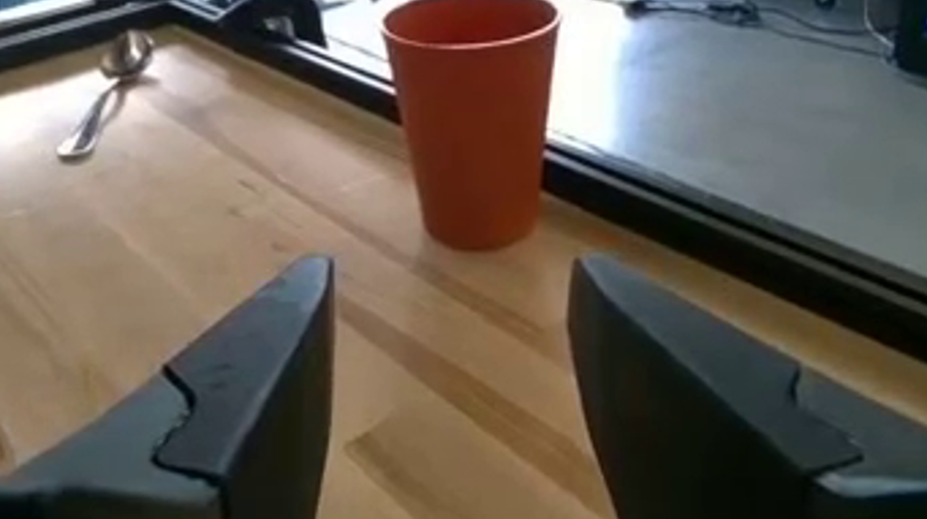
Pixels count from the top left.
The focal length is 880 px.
Taken left-right from the claw, the orange cup @ (x=477, y=69) is located 3 centimetres right.
For the fingertips to be even with the orange cup @ (x=477, y=69), the arm must advance 25 centimetres.
